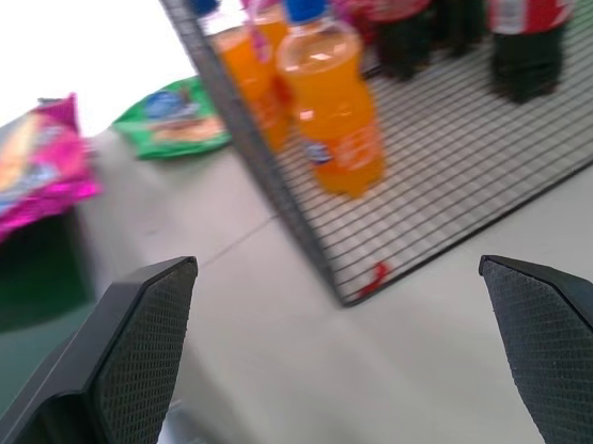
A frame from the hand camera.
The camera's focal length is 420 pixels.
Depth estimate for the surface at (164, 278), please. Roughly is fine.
That's 0.08 m.
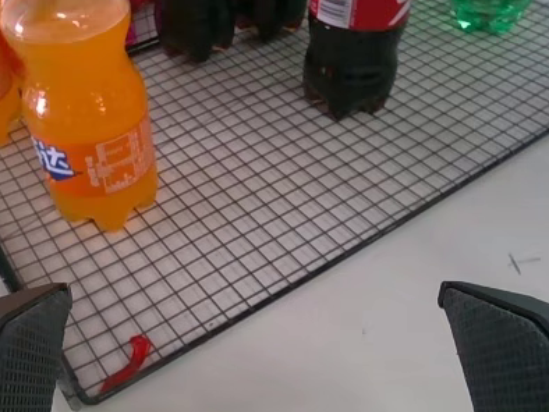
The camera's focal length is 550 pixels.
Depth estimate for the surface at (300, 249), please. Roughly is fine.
That's 0.30 m.
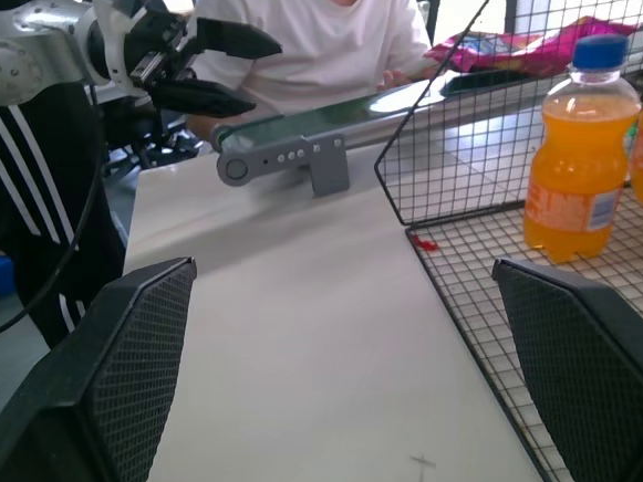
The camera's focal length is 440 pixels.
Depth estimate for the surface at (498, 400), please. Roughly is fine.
That's 0.26 m.
